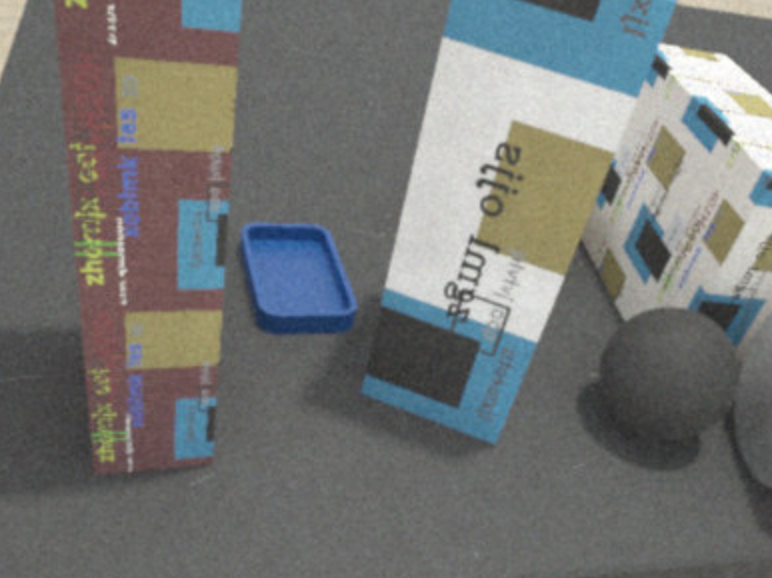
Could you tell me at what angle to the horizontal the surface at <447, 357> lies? 90 degrees.
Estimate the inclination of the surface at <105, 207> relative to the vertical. 0 degrees.
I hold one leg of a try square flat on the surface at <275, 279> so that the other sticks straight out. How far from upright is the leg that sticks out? 0 degrees.
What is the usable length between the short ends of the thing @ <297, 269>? 6.9 cm.
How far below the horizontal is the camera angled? 35 degrees.
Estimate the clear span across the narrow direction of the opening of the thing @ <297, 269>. 4.0 cm.
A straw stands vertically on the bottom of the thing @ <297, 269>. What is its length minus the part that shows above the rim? 0.8 cm.
